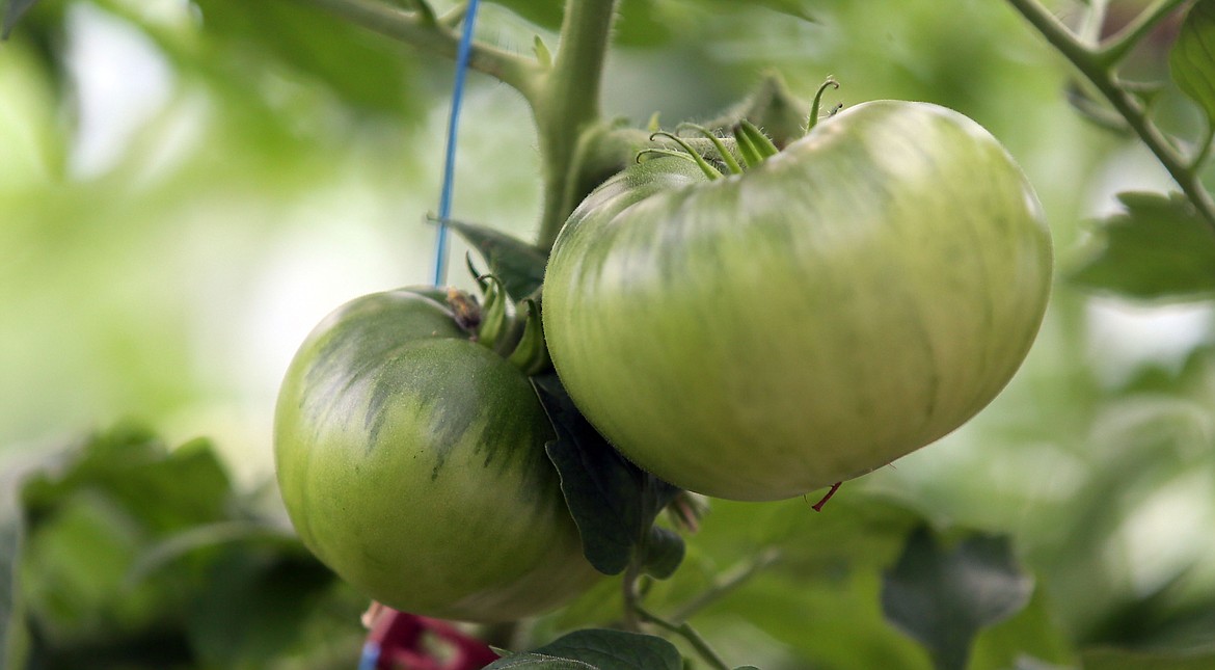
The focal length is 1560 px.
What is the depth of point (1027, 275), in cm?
29.4
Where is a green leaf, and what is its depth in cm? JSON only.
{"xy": [605, 490], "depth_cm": 33.5}
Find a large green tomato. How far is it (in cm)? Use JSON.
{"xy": [802, 301], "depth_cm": 27.9}
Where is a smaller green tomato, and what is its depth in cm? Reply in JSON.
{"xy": [423, 465], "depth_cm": 32.7}
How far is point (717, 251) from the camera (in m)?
0.283
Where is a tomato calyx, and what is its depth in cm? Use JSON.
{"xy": [741, 144], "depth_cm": 30.5}
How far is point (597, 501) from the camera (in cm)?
33.2
